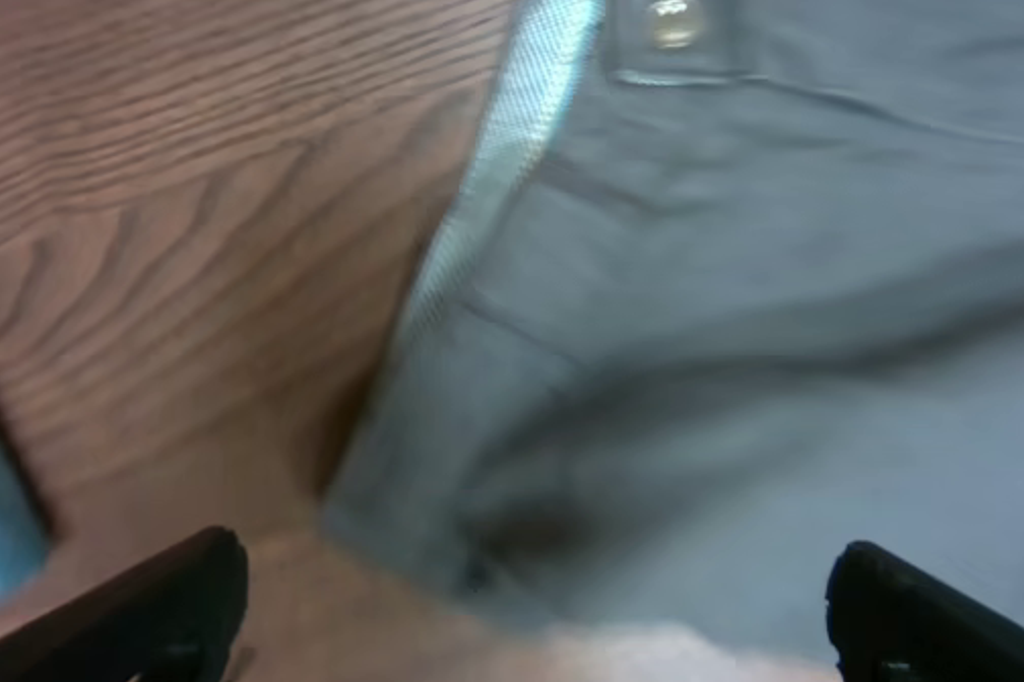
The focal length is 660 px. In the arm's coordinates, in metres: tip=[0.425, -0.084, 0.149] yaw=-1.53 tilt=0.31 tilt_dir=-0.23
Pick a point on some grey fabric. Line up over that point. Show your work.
Grey fabric: pixel (809, 333)
Where the gripper would land: (506, 363)
Error right in the picture ≈ 0.111 m
Error up in the picture ≈ 0.011 m
Picture right, in the arm's axes = (cos(yaw), sin(yaw)) = (cos(-1.53), sin(-1.53)) = (0.041, -0.999)
Picture up, in the arm's axes = (-sin(yaw), cos(yaw)) = (0.999, 0.041)
Move = error right × picture right + error up × picture up = 0.111 × (0.041, -0.999) + 0.011 × (0.999, 0.041) = (0.016, -0.110) m
Goal = tip + move = (0.425, -0.084) + (0.016, -0.110) = (0.441, -0.194) m
Length of the move = √(0.016² + (-0.110)²) = 0.111 m
Lined up already (within 0.02 m)? 0.111 ≥ 0.02, so no
